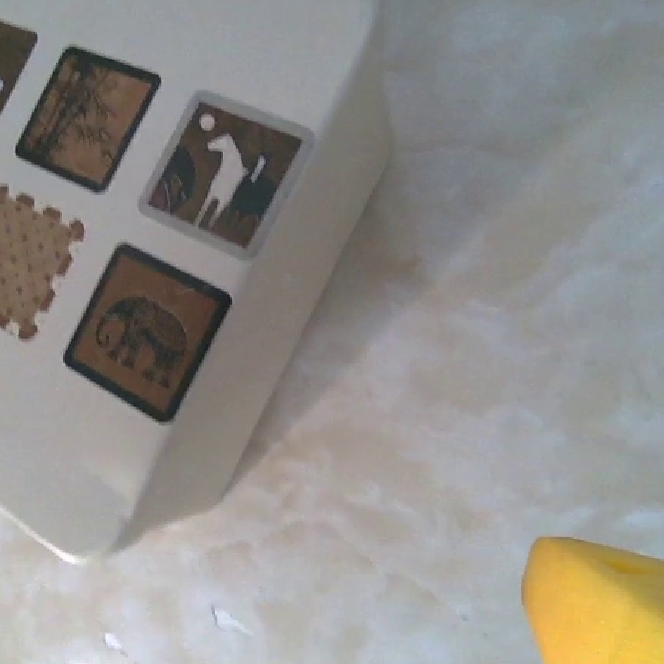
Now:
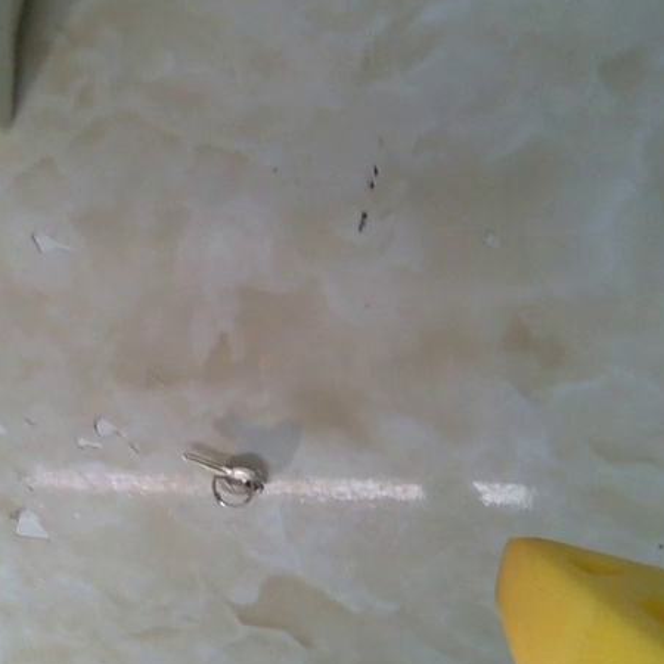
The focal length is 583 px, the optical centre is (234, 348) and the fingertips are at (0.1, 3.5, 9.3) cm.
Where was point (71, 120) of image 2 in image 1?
[273, 516]
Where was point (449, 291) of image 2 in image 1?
out of view
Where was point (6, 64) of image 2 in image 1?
[230, 467]
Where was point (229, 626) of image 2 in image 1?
out of view
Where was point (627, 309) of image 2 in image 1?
out of view
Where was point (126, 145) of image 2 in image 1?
[321, 553]
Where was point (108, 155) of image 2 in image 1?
[302, 557]
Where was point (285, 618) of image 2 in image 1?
out of view
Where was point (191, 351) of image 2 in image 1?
out of view
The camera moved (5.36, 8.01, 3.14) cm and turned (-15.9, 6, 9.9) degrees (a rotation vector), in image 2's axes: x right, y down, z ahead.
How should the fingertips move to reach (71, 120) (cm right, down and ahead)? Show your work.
Same point in image 1: (273, 516)
Lens distortion: small
Without the rotation = (273, 516) rotated by (15.9, -6, -9.9) degrees = (225, 347)
Shift in y = 347 − 120 = 227 px
Pixels from centre = 347 − 348 = -1 px
Depth = (focal length × move down − pixels from centre × move ahead) ÷ shift = (583 × 8.01 − (-1) × 3.14) ÷ 227 = (4669.83 − (-3.14)) ÷ 227 = 4672.97 ÷ 227 = 20.6 cm
Right of the camera = (x − centre x) × depth ÷ focal length = (71 − 234) × 20.6 ÷ 583 = -5.8 cm
Down from the camera = (y − centre y) × depth ÷ focal length = (120 − 348) × 20.6 ÷ 583 = -8.1 cm
From the fingertips = (right, down, depth) − fingertips = (-5.8, -8.1, 20.6) − (0.1, 3.5, 9.3) = (-5.9, -11.6, 11.3) cm
Between the fingers? no
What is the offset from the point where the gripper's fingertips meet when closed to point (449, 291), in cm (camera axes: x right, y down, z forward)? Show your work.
Same point in image 1: out of view, so can't triangulate
Depth ≈ 18.6 cm
Right of the camera = (x − centre x) × depth ÷ focal length = (449 − 234) × 18.6 ÷ 583 = 6.9 cm
Down from the camera = (y − centre y) × depth ÷ focal length = (291 − 348) × 18.6 ÷ 583 = -1.8 cm
From the fingertips = (right, down, depth) − fingertips = (6.9, -1.8, 18.6) − (0.1, 3.5, 9.3) = (6.8, -5.3, 9.3) cm
Between the fingers? no
